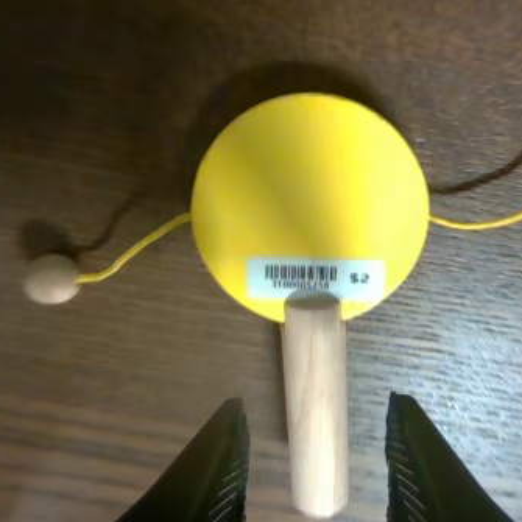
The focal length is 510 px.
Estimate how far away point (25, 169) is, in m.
0.115
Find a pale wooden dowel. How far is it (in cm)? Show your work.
Position in the image: (313, 334)
Edge pixels: (287, 406), (346, 405)
Size in the image = sqrt((346 - 287)**2 + (406 - 405)**2) = 59 px
True size ~ 1.4 cm
Depth = focal length * true size / size in the image = 510 * 1.4 / 59 = 12.1 cm
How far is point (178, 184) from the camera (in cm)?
11.6
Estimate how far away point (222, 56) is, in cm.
10.6
